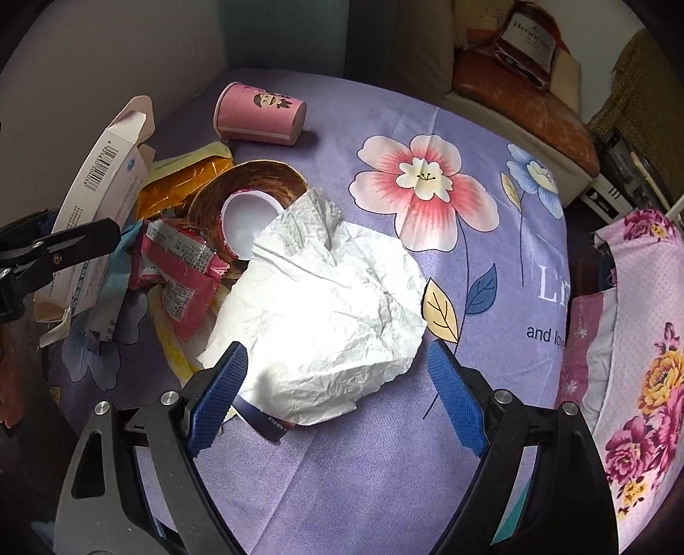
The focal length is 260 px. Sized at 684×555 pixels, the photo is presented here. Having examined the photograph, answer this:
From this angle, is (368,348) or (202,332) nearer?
(368,348)

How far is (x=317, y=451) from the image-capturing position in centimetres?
15.4

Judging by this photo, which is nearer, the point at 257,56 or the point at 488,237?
the point at 488,237

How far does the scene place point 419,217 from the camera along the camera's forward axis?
231 millimetres

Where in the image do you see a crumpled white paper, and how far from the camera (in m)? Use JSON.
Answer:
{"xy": [325, 308], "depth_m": 0.148}

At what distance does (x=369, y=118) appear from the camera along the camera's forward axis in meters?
0.289

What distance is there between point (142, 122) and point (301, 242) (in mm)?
130

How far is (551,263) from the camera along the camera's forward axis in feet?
0.706

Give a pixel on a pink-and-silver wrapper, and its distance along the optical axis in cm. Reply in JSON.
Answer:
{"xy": [184, 264], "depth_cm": 15.8}

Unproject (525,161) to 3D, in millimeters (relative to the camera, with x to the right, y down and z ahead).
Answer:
(275, -166, 285)

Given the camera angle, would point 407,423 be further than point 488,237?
No

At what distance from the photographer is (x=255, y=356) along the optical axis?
0.132m

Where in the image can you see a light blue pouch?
(107, 281)

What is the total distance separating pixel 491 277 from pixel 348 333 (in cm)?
15.5

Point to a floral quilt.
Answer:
(641,341)

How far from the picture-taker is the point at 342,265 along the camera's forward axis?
17.0cm

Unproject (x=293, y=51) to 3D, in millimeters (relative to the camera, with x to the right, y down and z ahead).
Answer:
(-82, -419, 352)

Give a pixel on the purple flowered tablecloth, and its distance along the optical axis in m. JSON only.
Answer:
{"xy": [384, 470], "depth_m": 0.148}

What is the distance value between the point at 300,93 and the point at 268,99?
12.9 cm

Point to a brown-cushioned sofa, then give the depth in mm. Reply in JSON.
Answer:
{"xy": [513, 85], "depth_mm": 575}

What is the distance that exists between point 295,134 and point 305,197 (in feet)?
0.383

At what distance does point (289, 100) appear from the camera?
0.221 m

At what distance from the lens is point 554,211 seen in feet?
0.811
